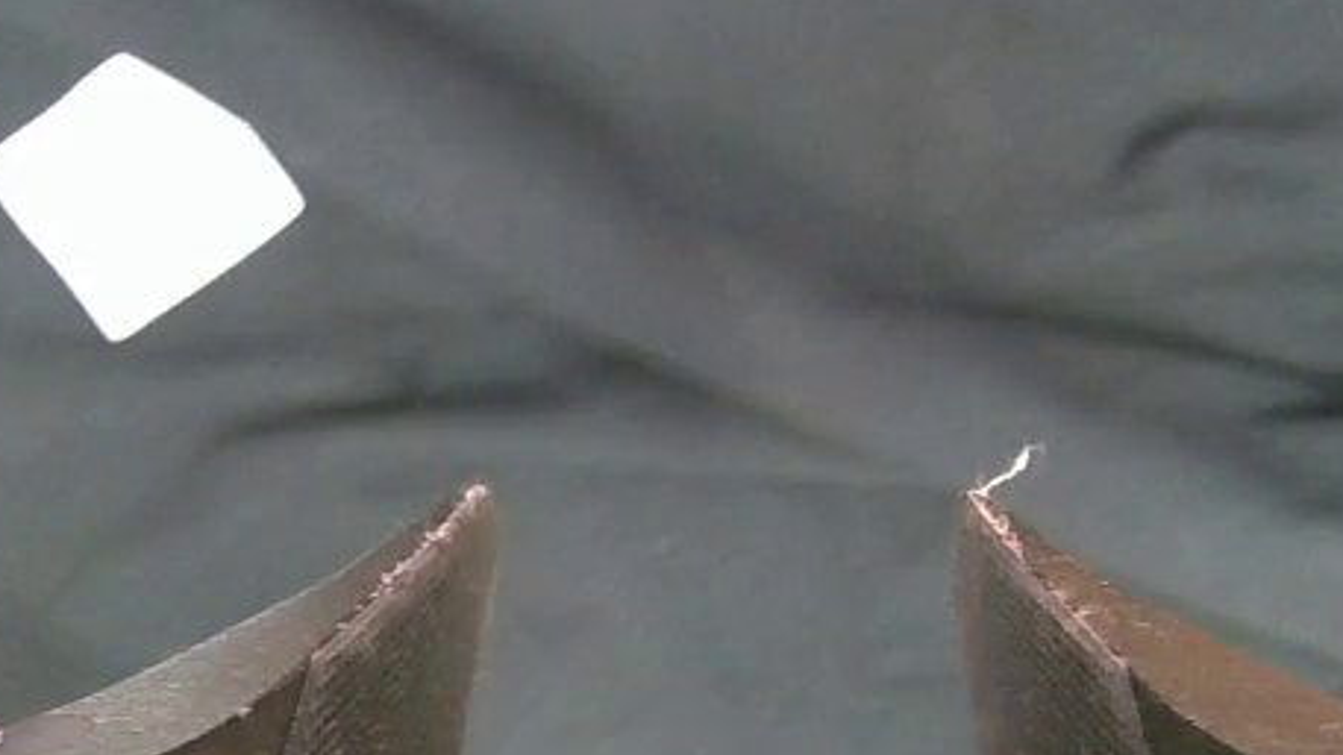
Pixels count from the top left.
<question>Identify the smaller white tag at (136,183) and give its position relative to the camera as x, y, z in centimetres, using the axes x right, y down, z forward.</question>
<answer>-13.2, -4.1, 25.3</answer>
